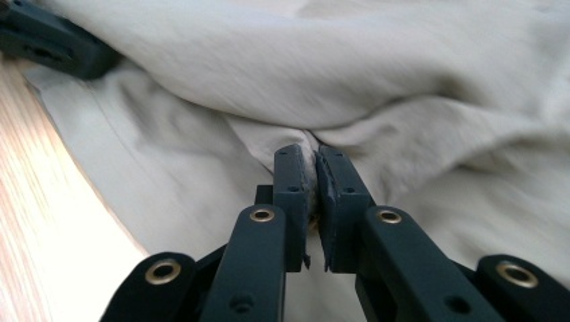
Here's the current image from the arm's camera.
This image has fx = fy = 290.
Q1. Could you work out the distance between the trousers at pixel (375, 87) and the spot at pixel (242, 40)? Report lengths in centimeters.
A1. 5.9 cm.

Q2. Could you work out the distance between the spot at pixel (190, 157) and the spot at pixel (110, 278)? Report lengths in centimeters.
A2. 5.2 cm.

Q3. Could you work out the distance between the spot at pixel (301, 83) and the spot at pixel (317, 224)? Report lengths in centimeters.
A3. 5.5 cm.

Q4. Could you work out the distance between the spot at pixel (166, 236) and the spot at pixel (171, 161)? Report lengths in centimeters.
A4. 2.9 cm.

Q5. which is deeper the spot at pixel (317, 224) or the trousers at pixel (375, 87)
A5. The trousers at pixel (375, 87).

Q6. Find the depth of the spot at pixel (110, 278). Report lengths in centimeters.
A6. 10.6 cm.

